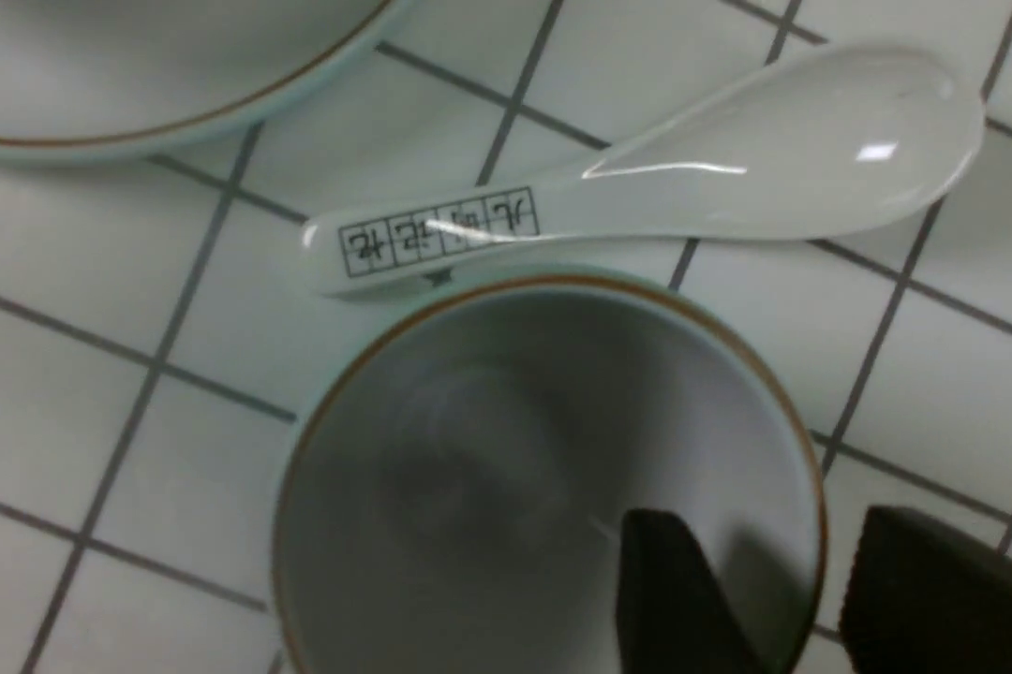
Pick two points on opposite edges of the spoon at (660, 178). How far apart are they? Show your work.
True size ≈ 13.5 cm
Edge pixels: (302, 258), (983, 107)
Apparent size = √((983 − 302)² + (258 − 107)²) = 698 px
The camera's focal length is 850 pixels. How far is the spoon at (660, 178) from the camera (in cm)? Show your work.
Distance from the camera = focal length × true size / apparent size = 850 × 13.5 / 698 = 16.4 cm
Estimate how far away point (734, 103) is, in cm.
17.6
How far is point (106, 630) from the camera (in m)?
0.18
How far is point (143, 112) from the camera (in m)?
0.16
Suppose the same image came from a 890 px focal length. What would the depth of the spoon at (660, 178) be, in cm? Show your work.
Distance from the camera = focal length × true size / apparent size = 890 × 13.5 / 698 = 17.2 cm
